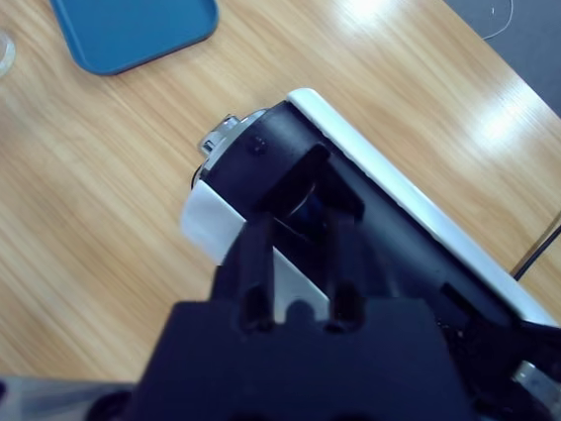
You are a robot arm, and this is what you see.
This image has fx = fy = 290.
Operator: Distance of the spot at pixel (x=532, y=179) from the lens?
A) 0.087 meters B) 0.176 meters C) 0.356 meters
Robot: C) 0.356 meters
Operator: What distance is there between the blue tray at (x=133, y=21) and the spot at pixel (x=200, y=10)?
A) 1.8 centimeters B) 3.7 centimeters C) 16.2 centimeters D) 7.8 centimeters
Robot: D) 7.8 centimeters
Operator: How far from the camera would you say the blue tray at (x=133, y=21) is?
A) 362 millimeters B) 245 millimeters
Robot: A) 362 millimeters
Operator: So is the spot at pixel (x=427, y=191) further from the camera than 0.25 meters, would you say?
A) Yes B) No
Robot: A) Yes
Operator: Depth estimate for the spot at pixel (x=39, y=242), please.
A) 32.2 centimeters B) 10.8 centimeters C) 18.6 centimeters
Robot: A) 32.2 centimeters
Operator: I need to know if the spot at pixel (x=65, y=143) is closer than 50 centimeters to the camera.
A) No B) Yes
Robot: B) Yes
